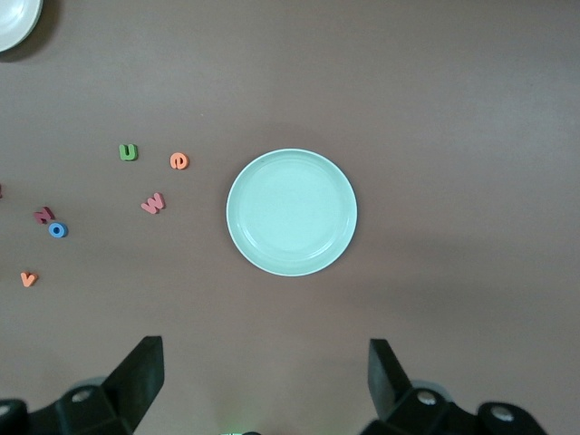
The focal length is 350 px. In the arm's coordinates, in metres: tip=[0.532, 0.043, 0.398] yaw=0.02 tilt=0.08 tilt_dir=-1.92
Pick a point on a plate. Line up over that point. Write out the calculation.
Plate: at (291, 210)
Where the gripper would land: (290, 208)
Offset right in the picture ≈ 0.002 m
Offset up in the picture ≈ -0.004 m
Picture right, in the arm's axes = (cos(yaw), sin(yaw)) = (cos(0.02), sin(0.02)) = (1.000, 0.020)
Picture up, in the arm's axes = (-sin(yaw), cos(yaw)) = (-0.020, 1.000)
Move = offset right × picture right + offset up × picture up = 0.002 × (1.000, 0.020) + (-0.004) × (-0.020, 1.000) = (0.002, -0.004) m
New position = tip + move = (0.532, 0.043) + (0.002, -0.004) = (0.534, 0.039) m
Distance to move = √(0.002² + (-0.004)²) = 0.004 m
Lined up before the move (within 0.02 m)? 0.004 < 0.02, so yes
